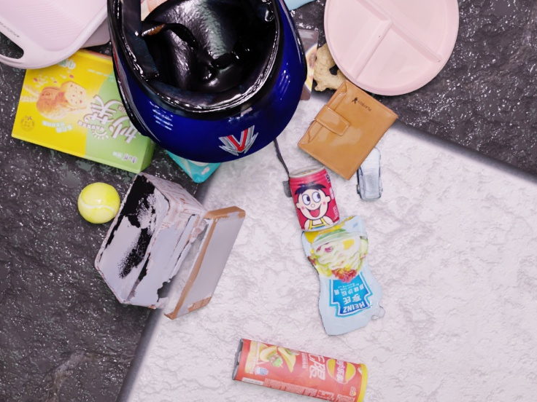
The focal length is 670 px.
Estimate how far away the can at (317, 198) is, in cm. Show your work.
Opposite edges: (306, 168), (323, 227)
Physical size: about 9.9 cm
Size in the image = sqrt((323 - 306)^2 + (227 - 168)^2) = 61 px
Distance = focal length * physical size / size in the image = 670 * 9.9 / 61 = 108.7 cm
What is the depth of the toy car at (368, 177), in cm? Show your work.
Opposite edges: (373, 148), (375, 199)
Physical size: about 8.3 cm
Size in the image = sqrt((375 - 373)^2 + (199 - 148)^2) = 51 px
Distance = focal length * physical size / size in the image = 670 * 8.3 / 51 = 109.0 cm
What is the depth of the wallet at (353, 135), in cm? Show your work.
Opposite edges: (372, 96), (321, 163)
Physical size: about 13.1 cm
Size in the image = sqrt((372 - 321)^2 + (163 - 96)^2) = 84 px
Distance = focal length * physical size / size in the image = 670 * 13.1 / 84 = 104.5 cm
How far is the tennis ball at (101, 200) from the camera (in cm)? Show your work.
Opposite edges: (77, 203), (120, 202)
Physical size: about 6.9 cm
Size in the image = sqrt((120 - 77)^2 + (203 - 202)^2) = 43 px
Distance = focal length * physical size / size in the image = 670 * 6.9 / 43 = 107.5 cm
